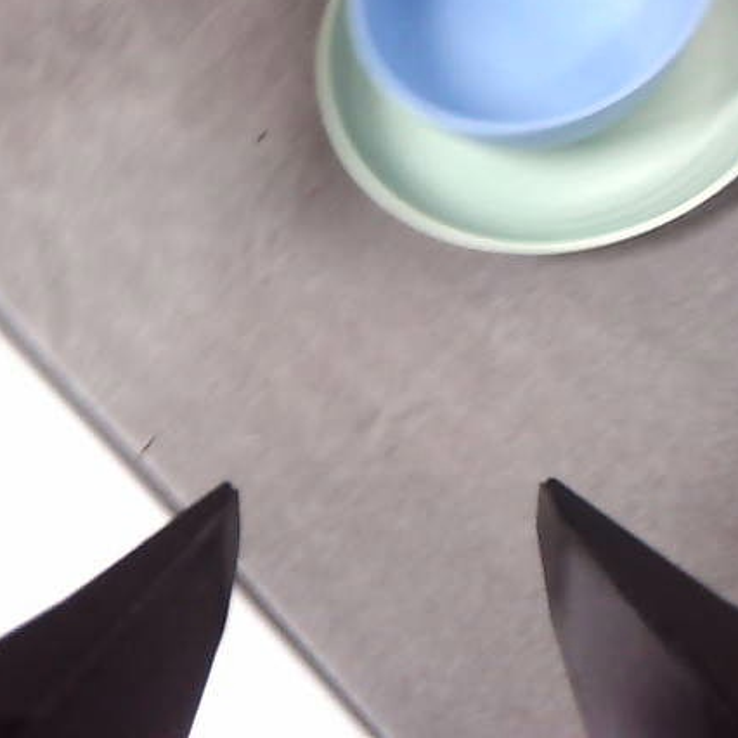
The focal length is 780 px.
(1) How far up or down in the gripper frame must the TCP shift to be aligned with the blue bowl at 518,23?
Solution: up by 69 millimetres
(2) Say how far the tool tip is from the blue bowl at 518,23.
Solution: 284 millimetres
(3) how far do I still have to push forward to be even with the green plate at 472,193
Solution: 230 millimetres
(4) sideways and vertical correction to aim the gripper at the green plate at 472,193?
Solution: right by 37 millimetres and up by 1 millimetre
